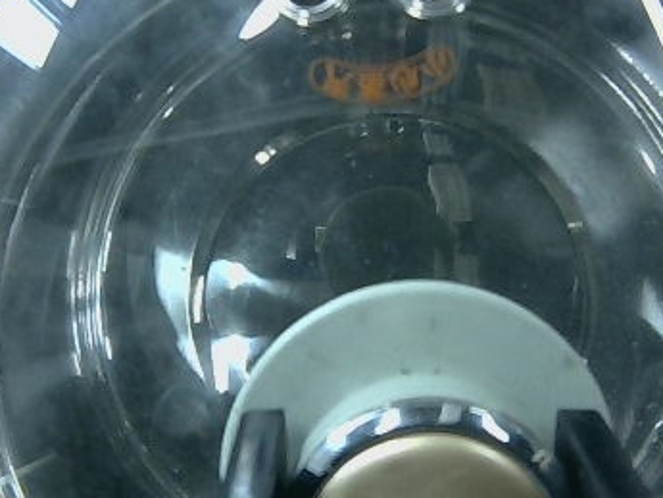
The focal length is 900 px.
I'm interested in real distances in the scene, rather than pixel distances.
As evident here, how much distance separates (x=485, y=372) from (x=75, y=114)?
10.0cm

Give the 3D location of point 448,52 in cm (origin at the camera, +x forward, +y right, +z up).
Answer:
(19.2, 2.5, 4.2)

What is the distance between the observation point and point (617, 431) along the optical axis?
21.2cm

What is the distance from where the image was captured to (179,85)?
0.625 ft

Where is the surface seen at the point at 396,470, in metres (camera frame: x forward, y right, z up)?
(0.128, 0.009, -0.032)

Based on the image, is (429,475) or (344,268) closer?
(429,475)

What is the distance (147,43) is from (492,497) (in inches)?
4.43

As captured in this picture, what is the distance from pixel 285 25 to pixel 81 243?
64 mm

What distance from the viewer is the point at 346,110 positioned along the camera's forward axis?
198 millimetres

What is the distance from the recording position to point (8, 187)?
0.615ft

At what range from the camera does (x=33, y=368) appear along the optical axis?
0.656 feet

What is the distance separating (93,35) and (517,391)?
10.7 centimetres

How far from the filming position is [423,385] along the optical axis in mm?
139

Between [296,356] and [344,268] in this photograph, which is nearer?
[296,356]

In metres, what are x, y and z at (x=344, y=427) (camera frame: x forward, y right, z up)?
(0.133, 0.002, -0.026)

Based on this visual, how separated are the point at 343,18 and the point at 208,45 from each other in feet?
0.093

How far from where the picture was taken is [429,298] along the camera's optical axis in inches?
5.74

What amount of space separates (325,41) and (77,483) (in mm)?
115

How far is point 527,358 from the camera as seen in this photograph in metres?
0.146

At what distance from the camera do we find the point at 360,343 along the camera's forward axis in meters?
0.144
